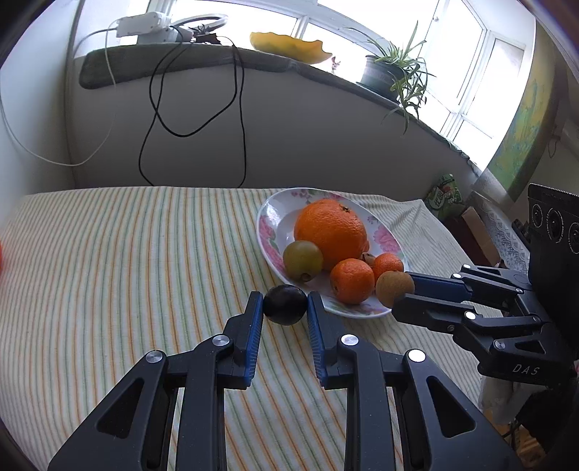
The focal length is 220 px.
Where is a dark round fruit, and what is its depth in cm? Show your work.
Location: (284, 301)
Endpoints: (266, 295), (303, 313)
Span in pixels = √((303 - 266)² + (313 - 295)²) = 41 px
Real span ≈ 2.2 cm
Depth = focal length · real span / span in pixels = 220 · 2.2 / 41 = 11.8 cm
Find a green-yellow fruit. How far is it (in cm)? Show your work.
Location: (302, 257)
Endpoints: (303, 240), (303, 282)
Span in pixels = 282 - 240 = 42 px
Real span ≈ 3.3 cm
Depth = focal length · real span / span in pixels = 220 · 3.3 / 42 = 17.3 cm
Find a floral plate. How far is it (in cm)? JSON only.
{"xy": [278, 213], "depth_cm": 24.1}
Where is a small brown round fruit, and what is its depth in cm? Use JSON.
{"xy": [393, 285], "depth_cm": 12.3}
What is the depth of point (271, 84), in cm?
35.9
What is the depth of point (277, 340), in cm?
16.5
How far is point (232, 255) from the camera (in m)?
0.21
